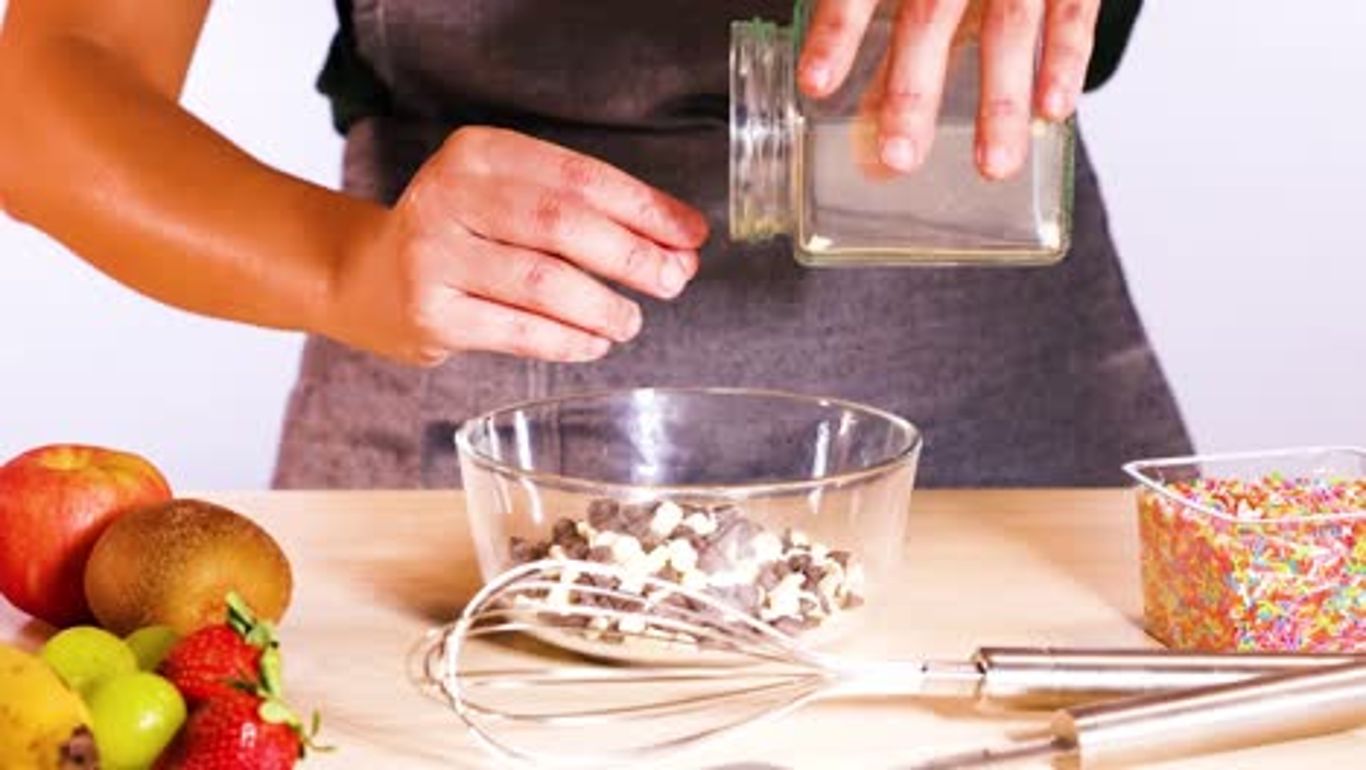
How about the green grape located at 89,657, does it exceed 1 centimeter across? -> Yep
